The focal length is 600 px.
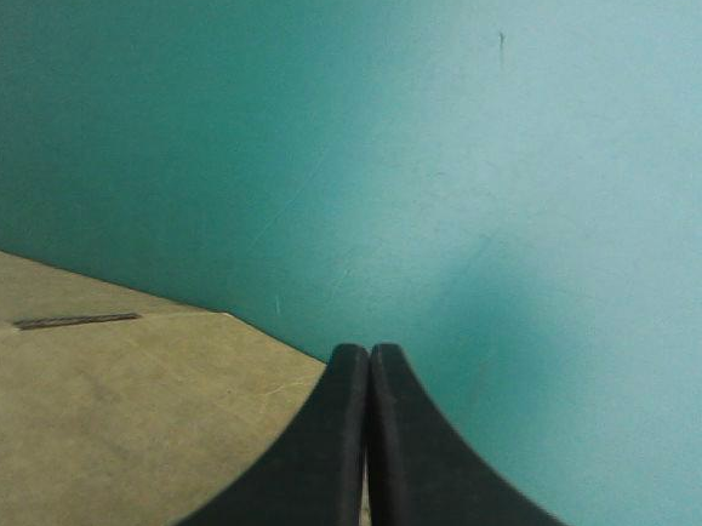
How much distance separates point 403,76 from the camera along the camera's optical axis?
26.6 centimetres

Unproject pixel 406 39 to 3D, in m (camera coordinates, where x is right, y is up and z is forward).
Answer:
(0.025, 0.101, 0.265)

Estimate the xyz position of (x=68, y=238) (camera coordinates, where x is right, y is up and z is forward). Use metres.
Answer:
(-0.138, 0.012, 0.297)

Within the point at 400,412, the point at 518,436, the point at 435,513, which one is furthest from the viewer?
the point at 518,436

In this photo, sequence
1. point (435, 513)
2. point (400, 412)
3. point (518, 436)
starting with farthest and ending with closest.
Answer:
point (518, 436), point (400, 412), point (435, 513)

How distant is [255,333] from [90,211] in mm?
104

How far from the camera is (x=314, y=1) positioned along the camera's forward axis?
27.4 cm

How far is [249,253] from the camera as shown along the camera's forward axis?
281mm

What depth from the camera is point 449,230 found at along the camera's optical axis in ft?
0.86

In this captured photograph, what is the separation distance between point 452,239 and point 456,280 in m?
0.02

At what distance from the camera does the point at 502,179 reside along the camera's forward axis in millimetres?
258

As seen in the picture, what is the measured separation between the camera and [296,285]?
10.87 inches

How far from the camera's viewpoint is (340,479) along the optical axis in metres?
0.07

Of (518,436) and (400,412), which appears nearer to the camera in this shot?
(400,412)

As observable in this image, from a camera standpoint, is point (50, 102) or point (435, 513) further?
point (50, 102)

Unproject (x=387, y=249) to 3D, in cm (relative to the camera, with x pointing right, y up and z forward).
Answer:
(1.6, 0.6, 26.7)

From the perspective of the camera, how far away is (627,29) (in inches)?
9.74

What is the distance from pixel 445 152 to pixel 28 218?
20.7 cm

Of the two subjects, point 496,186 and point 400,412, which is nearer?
point 400,412

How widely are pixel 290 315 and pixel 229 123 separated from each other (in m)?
0.10

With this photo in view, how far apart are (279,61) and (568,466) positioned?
0.714 ft

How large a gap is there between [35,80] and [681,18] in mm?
300

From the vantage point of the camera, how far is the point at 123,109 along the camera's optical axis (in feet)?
0.95
